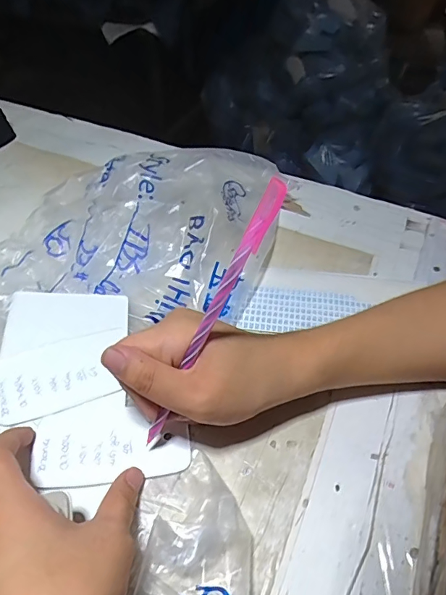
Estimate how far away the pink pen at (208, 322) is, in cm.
25.8
